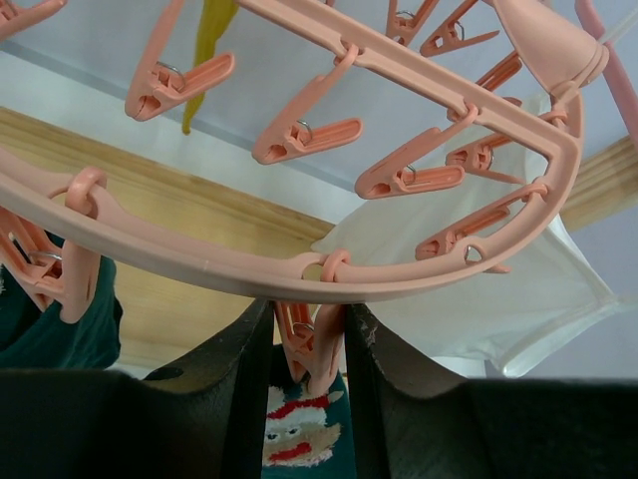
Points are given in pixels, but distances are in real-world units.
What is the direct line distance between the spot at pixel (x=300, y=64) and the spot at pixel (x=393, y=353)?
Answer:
523 millimeters
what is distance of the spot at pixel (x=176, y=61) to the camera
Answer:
538 millimeters
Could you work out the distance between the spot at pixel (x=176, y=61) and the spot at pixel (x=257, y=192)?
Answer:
214 millimeters
